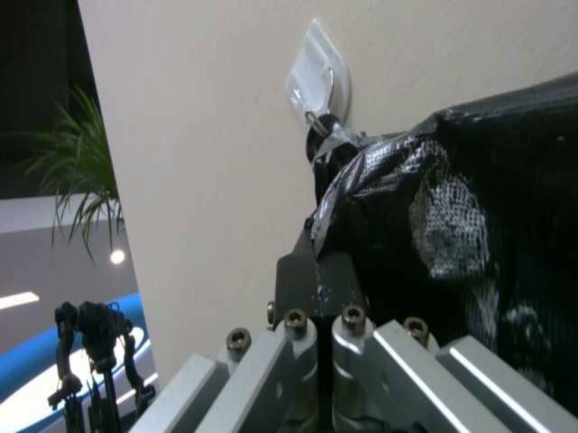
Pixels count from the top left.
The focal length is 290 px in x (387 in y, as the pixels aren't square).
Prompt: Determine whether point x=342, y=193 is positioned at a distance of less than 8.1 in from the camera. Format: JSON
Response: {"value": true}

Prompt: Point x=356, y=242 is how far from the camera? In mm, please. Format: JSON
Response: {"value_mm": 123}

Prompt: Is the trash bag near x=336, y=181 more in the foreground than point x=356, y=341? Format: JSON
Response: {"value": false}

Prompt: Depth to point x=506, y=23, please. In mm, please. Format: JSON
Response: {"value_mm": 122}

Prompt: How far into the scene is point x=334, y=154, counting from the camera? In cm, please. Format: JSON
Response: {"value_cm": 15}

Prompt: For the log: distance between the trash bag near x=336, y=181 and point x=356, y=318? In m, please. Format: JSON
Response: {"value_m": 0.05}

